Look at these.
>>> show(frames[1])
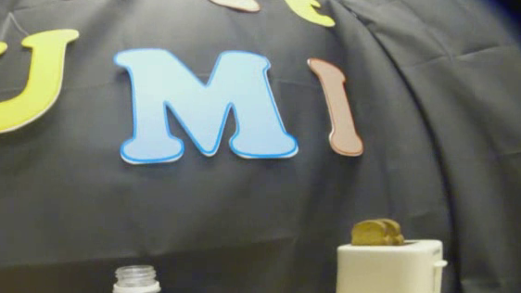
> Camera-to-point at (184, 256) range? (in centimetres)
49.9 cm
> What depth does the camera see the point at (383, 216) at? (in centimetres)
77.6 cm
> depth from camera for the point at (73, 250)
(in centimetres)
41.5 cm
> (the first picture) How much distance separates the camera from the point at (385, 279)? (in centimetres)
48.7 cm
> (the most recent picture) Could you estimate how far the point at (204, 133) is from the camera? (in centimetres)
60.8 cm
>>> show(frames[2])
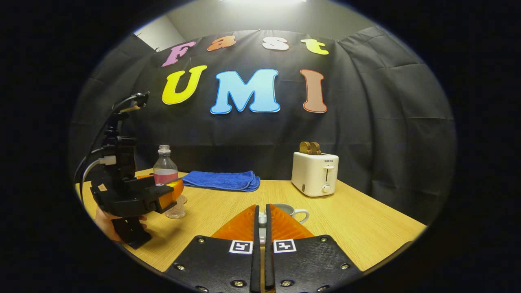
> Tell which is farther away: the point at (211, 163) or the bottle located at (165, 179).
the point at (211, 163)
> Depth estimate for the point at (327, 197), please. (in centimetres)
39.4 cm
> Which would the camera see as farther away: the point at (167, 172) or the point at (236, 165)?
the point at (236, 165)
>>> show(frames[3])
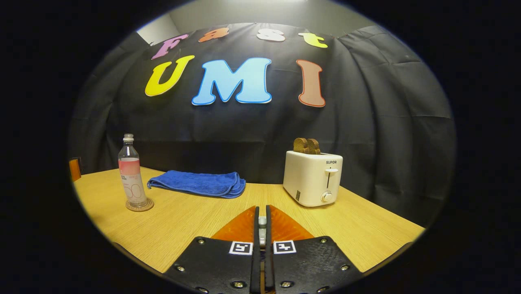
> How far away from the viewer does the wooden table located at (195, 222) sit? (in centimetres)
21.8 cm
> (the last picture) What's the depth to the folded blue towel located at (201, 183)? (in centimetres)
40.9 cm
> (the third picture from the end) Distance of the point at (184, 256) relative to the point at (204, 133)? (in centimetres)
28.4 cm
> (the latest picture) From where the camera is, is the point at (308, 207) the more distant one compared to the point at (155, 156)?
no
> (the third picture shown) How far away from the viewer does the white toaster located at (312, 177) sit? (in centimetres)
30.3 cm
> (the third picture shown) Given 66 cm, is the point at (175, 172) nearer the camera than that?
yes
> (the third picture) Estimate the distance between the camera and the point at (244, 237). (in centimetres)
7.8 cm
